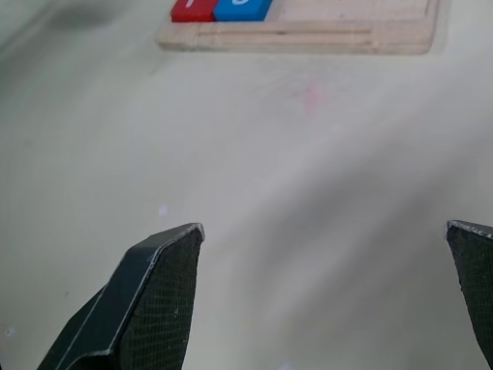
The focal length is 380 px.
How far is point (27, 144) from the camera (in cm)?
21.6
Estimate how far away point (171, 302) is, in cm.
7.7
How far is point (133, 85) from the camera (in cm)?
22.1
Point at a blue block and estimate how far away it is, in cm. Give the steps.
Pixel: (245, 1)
Opposite edges: (218, 1), (271, 1)
Span in pixels = 271 - 218 = 53 px
Actual span ~ 3.2 cm
Depth = focal length * actual span / span in pixels = 380 * 3.2 / 53 = 22.9 cm
